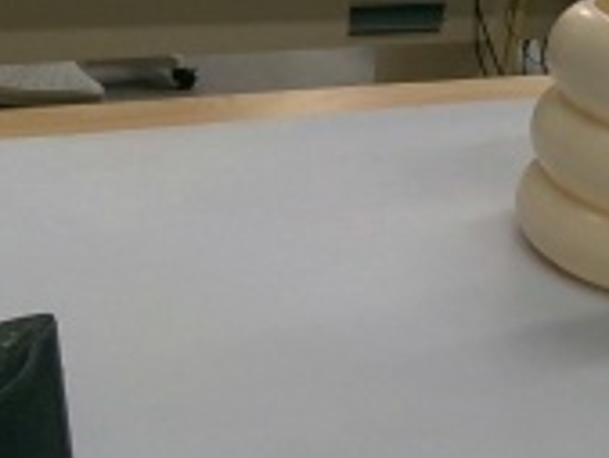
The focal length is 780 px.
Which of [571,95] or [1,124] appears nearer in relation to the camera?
[571,95]

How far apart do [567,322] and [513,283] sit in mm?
30

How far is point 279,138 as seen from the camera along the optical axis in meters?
0.42

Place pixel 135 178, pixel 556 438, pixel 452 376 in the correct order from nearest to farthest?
1. pixel 556 438
2. pixel 452 376
3. pixel 135 178

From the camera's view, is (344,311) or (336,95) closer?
(344,311)

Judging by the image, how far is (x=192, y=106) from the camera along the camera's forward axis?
1.674ft

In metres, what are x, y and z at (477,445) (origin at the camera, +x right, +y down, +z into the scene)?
(0.053, 0.066, 0.229)

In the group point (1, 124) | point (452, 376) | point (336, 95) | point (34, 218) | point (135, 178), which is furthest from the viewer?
point (336, 95)

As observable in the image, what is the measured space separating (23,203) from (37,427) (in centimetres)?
27.9

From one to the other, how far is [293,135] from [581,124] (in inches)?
6.99

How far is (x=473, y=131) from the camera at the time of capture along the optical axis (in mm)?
450

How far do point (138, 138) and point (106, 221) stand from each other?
0.09 meters

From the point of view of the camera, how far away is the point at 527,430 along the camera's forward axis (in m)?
0.24

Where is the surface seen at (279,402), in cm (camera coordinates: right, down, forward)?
(-0.8, 5.4, 24.2)

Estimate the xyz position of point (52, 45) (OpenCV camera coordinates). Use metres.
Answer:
(-0.435, -0.316, 1.409)

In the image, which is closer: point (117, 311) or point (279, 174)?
point (117, 311)

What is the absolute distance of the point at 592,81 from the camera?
0.915 ft

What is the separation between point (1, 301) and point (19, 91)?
1653 mm

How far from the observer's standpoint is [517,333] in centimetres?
28.0

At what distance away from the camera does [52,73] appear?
183.7 centimetres

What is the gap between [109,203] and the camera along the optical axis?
34.8cm

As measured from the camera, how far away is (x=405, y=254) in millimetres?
326

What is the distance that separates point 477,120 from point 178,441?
30.5 centimetres
